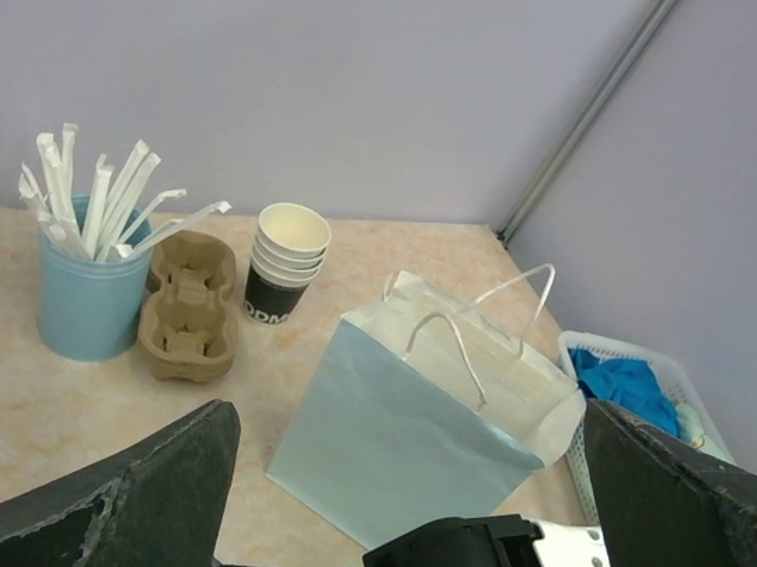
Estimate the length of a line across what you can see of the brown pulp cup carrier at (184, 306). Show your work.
Physical size ≈ 9.8 cm
Edges: (143, 306), (230, 306)
Apparent size = 230 − 143 = 87 px
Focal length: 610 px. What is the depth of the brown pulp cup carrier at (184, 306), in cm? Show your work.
Distance = focal length × physical size / apparent size = 610 × 9.8 / 87 = 68.7 cm
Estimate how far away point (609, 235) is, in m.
1.112
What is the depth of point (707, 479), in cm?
9.3
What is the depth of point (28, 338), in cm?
67.3
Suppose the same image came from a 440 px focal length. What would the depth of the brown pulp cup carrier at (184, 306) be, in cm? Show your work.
Distance = focal length × physical size / apparent size = 440 × 9.8 / 87 = 49.6 cm
